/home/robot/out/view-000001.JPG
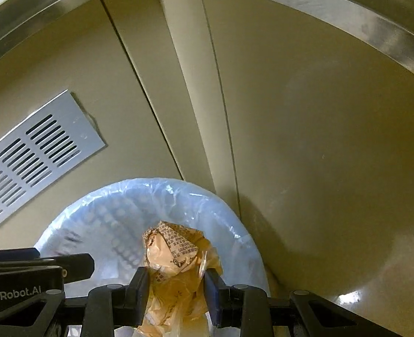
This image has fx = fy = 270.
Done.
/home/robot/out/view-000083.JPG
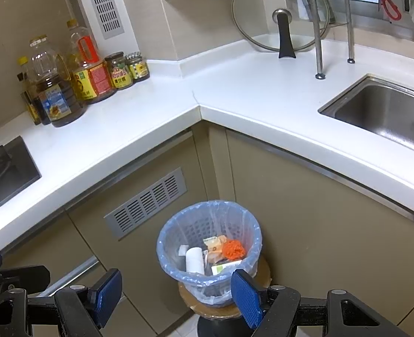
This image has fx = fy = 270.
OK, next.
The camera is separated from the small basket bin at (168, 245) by 66.1 centimetres.
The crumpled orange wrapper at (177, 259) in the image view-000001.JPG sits 13.5 centimetres from the camera.
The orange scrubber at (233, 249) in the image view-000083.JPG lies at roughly 68.8 centimetres from the camera.
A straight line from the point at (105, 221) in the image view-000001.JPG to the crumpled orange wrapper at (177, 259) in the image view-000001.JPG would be 18.0 centimetres long.
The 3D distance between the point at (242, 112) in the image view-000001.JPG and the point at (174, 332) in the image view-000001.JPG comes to 16.0 centimetres.
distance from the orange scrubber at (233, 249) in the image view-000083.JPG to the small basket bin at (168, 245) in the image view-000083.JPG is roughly 16.7 centimetres
